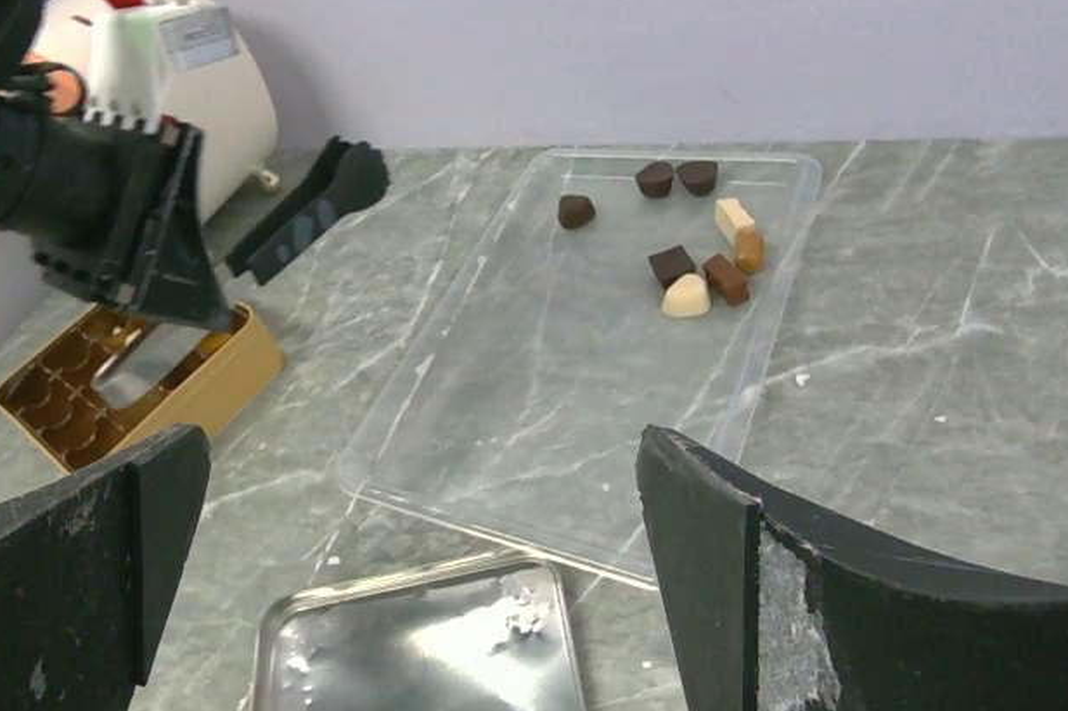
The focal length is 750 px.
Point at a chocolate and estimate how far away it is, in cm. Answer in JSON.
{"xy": [724, 275], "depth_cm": 51.7}
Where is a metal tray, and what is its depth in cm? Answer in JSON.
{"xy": [418, 668], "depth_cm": 41.5}
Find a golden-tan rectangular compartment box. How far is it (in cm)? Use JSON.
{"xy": [45, 397], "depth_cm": 61.5}
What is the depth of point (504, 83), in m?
0.702
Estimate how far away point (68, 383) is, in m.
0.615
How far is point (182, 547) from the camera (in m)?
0.137
